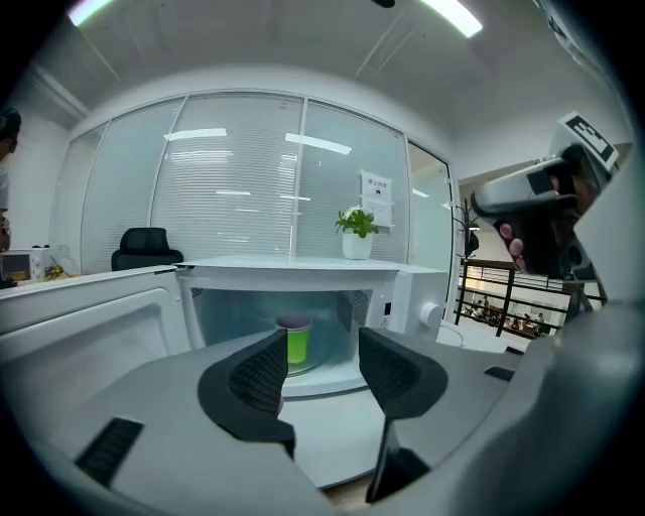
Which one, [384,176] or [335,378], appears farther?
[384,176]

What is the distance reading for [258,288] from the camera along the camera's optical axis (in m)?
0.21

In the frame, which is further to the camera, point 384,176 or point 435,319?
point 384,176

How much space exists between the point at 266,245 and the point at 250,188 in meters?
0.43

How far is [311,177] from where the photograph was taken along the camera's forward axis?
3.674 ft

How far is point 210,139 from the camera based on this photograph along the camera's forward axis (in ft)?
2.85

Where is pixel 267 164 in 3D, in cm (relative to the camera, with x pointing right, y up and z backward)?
(-40.9, 69.0, -102.0)

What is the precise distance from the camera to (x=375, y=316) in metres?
0.24

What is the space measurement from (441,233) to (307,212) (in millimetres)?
1734

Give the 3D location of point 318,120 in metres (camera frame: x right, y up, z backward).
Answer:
(-0.023, 1.217, -1.103)

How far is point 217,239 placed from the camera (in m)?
0.96

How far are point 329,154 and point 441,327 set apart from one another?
1392 millimetres

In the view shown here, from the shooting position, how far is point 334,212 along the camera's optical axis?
1.19 m

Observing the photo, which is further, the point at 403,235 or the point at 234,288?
the point at 403,235

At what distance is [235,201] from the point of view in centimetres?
97.6

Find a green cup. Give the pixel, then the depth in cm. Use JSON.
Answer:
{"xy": [296, 340], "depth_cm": 26.2}

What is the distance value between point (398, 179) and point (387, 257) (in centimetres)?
81.0

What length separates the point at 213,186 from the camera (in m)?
0.92
